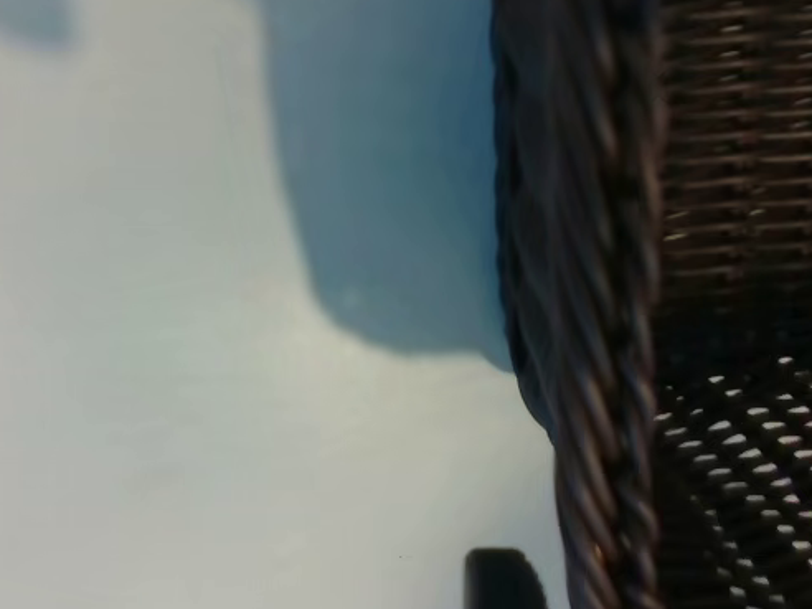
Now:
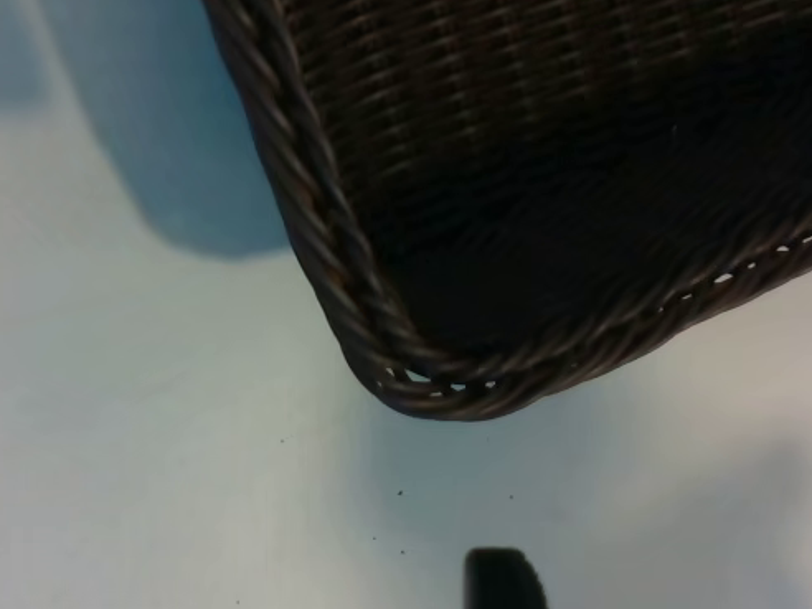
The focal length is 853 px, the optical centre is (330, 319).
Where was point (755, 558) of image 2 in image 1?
out of view
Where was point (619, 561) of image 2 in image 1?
out of view
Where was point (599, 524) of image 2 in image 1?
out of view
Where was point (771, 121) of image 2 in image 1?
out of view
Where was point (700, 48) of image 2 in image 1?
out of view
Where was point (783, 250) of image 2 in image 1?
out of view
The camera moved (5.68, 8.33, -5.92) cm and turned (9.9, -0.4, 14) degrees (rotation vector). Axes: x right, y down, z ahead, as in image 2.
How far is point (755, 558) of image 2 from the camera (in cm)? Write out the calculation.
Same point in image 1: out of view, so can't triangulate
Estimated depth ≈ 50.0 cm
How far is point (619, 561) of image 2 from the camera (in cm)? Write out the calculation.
Same point in image 1: out of view, so can't triangulate
Estimated depth ≈ 46.5 cm
